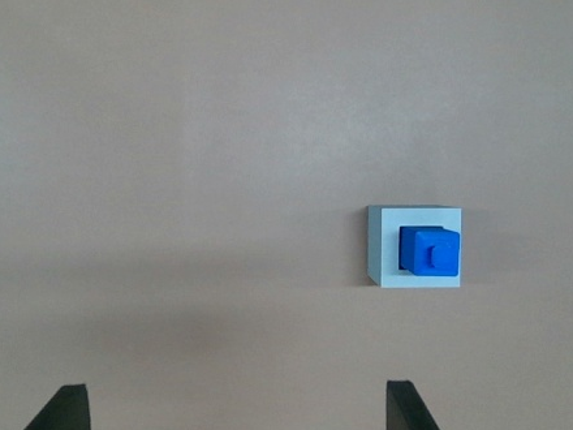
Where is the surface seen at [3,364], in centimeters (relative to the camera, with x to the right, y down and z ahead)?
(-37.0, 19.5, 64.4)

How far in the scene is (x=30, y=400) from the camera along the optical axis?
648 millimetres

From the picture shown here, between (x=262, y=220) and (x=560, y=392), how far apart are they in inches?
17.96

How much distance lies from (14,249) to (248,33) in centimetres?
40.7

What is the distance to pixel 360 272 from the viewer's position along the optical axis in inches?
25.68

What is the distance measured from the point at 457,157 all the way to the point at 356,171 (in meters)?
0.132

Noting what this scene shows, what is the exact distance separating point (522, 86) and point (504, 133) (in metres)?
0.064

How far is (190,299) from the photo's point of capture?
647 millimetres

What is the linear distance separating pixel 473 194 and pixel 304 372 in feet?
1.041

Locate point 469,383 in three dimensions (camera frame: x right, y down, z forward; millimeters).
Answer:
(240, 222, 667)

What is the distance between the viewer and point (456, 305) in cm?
65.9

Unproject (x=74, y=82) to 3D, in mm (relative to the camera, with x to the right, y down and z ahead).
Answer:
(-267, -167, 623)

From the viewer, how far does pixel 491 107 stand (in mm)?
643

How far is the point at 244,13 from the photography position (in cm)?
62.4

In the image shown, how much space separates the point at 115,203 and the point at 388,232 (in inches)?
13.45

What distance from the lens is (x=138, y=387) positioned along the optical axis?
65.2 cm

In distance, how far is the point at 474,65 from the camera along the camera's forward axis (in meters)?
0.638

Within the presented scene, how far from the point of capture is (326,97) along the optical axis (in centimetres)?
63.5
